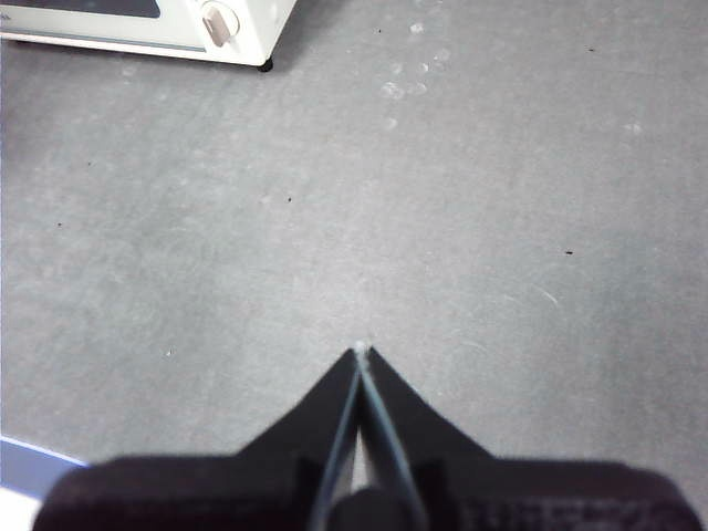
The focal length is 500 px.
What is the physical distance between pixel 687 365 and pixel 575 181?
17.2 centimetres

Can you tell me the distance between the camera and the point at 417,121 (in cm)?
48.8

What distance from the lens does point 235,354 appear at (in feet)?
1.294

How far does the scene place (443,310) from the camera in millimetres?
396

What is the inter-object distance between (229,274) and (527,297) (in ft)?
0.810

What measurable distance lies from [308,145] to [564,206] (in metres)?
0.243

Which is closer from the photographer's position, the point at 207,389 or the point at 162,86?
the point at 207,389

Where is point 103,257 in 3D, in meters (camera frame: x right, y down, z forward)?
(-0.231, -0.006, 0.446)

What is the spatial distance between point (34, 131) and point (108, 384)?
1.001 ft

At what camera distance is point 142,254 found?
0.444 m

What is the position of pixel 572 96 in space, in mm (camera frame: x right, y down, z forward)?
(202, -162, 484)

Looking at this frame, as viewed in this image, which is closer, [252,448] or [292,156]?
[252,448]

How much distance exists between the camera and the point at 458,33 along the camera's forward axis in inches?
21.25

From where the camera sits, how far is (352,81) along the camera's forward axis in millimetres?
521

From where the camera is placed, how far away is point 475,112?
1.597 ft

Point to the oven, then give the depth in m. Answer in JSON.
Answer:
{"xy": [211, 27], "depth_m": 0.457}

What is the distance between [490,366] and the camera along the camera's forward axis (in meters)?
0.373

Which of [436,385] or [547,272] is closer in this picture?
[436,385]
